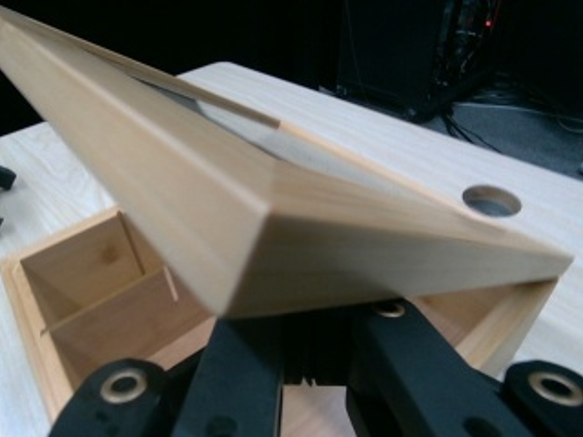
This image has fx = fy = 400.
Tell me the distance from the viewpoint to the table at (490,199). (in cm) 38.7 cm
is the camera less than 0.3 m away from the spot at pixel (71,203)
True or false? False
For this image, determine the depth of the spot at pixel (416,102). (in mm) 1784 mm
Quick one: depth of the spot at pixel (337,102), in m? 0.574 m
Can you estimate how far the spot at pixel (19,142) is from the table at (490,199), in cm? 59.2 cm
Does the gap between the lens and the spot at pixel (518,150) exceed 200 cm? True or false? False
